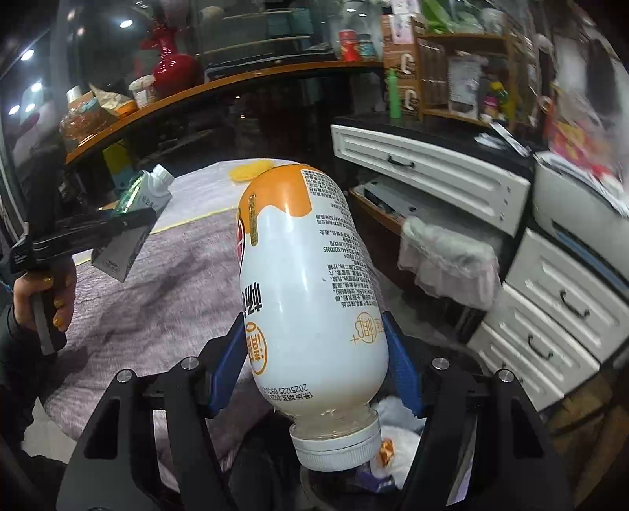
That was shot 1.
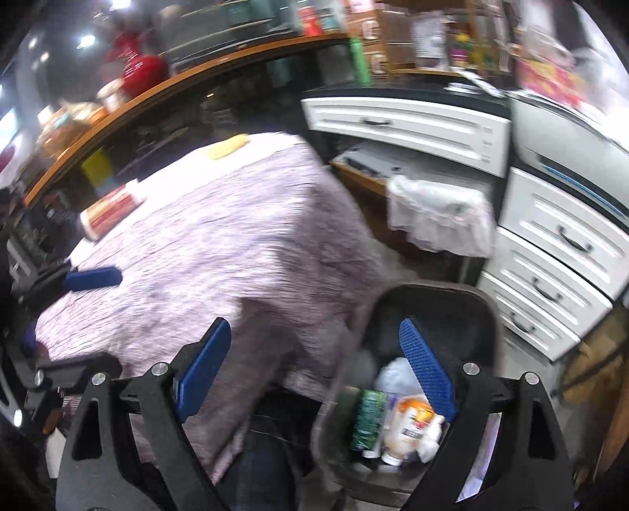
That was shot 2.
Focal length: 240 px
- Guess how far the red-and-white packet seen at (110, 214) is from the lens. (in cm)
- About 40.0cm from the camera.
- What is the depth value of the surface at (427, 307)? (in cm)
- Looks like 35.5cm.
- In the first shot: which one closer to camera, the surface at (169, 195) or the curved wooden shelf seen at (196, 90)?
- The surface at (169, 195) is closest.
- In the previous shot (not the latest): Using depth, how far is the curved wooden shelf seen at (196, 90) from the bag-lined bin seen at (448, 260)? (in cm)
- Looks like 97.4cm.
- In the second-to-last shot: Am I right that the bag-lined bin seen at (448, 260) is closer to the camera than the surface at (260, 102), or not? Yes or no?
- yes
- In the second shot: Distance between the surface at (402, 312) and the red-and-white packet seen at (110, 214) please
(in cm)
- That's roughly 64.2cm.
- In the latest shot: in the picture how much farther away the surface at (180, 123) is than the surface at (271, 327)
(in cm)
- By about 146.5cm.
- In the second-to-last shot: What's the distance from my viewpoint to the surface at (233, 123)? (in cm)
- Estimated at 194.0cm.
